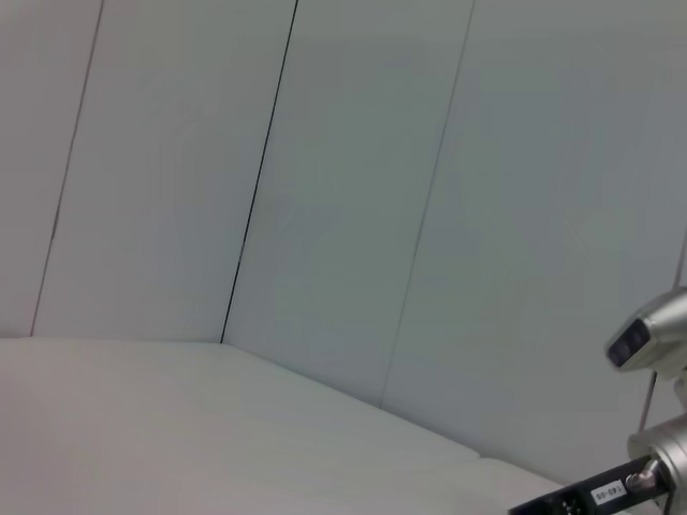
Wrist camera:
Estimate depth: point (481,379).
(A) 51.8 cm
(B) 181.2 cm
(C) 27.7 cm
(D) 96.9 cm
D
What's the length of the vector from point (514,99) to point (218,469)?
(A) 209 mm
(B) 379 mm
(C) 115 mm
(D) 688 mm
D
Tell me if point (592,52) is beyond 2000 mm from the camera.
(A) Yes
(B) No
B
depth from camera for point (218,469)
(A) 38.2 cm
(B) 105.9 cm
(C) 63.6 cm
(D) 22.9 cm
C
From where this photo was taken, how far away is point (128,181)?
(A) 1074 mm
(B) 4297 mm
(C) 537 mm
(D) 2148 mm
A
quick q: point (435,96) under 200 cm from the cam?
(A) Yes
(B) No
A
